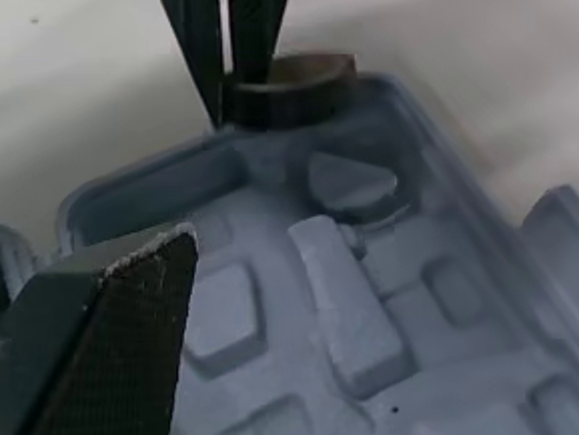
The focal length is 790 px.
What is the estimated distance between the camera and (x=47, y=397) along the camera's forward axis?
65mm

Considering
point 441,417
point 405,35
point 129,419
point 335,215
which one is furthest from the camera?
point 405,35

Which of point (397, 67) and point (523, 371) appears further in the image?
point (397, 67)

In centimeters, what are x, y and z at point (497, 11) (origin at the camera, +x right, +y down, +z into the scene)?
(8.2, -8.2, 30.3)

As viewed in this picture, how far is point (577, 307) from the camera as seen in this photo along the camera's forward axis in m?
0.206

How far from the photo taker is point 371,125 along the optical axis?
0.865 feet

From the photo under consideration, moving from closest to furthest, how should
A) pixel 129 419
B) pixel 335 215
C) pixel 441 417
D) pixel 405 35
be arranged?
1. pixel 129 419
2. pixel 441 417
3. pixel 335 215
4. pixel 405 35

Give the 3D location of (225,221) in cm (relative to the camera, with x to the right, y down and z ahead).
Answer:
(-2.0, 0.1, 25.7)

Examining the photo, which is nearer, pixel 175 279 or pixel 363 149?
pixel 175 279

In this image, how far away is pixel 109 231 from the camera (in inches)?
10.19

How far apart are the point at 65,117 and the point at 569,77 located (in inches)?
7.35

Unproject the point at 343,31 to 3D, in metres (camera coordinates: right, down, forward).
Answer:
(0.021, -0.073, 0.308)

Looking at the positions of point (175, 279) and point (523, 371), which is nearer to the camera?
point (175, 279)

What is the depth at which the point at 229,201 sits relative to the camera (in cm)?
26.1

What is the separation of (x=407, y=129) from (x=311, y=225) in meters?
0.048

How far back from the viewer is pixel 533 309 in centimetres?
21.3

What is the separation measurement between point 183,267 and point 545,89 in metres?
0.212

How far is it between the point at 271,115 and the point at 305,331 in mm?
63

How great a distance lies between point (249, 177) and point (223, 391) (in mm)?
72

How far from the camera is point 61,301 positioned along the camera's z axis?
7.4cm

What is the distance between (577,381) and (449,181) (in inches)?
2.87

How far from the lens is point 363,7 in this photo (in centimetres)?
31.5

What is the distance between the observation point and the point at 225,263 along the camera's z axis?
0.248 meters
